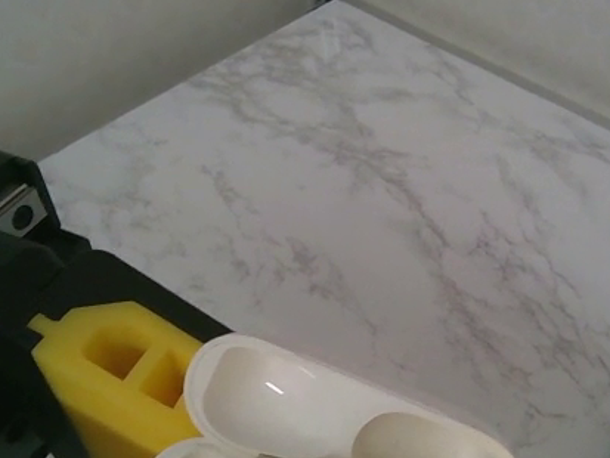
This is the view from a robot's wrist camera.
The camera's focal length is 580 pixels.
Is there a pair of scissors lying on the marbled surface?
No, there are no scissors on the surface.
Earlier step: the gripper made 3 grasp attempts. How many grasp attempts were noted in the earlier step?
3 attempts
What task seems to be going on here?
A gripper seems to be holding or handling a smooth white object with rounded hollows above a marbled surface.
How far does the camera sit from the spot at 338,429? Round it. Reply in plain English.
The depth is 10 cm.
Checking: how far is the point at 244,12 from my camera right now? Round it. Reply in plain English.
About 82 cm.
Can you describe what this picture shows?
A black and yellow gripper and a white, rounded, hollowed object are at the bottom of the view, with a mostly bare white surface with grey marbling behind them.
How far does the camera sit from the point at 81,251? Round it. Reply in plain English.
That's 13 cm.
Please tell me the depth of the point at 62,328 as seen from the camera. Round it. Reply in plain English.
Estimated at 11 cm.
